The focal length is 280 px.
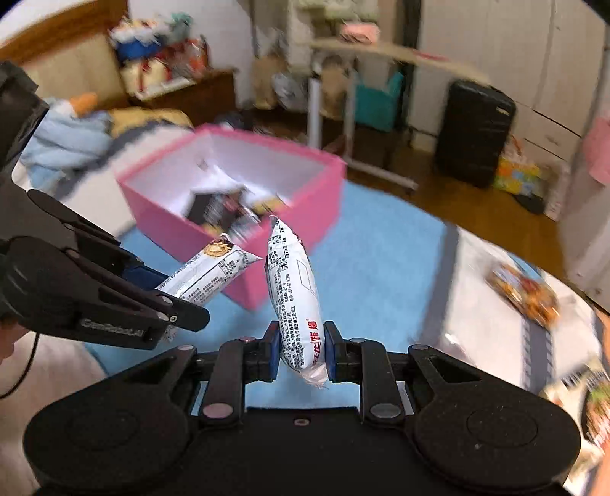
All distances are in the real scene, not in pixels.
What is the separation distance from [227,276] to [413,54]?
0.896 m

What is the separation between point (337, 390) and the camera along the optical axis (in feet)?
0.901

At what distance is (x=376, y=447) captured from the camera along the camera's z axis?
4.7 centimetres

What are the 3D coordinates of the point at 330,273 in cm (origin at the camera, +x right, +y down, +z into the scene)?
(3.9, 1.1, 37.9)

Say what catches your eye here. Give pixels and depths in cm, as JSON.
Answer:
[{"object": "white snack pouch", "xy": [296, 290], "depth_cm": 14.0}, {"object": "dark suitcase", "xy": [475, 133], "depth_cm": 107.6}]

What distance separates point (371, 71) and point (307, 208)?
5.029ft

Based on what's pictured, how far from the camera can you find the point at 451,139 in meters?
1.176

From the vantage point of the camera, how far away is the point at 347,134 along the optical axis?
1186 mm

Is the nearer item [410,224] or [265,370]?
[265,370]

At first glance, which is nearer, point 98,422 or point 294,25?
point 98,422

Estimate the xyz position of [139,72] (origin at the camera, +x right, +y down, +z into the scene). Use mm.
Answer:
(-654, -783, 815)

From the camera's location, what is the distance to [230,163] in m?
0.502

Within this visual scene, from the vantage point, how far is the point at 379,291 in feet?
1.172

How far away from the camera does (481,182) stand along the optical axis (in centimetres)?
124.1

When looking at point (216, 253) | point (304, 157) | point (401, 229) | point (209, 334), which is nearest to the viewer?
point (216, 253)

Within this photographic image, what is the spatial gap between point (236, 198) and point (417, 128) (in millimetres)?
1449

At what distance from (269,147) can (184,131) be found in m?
0.482

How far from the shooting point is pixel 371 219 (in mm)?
445
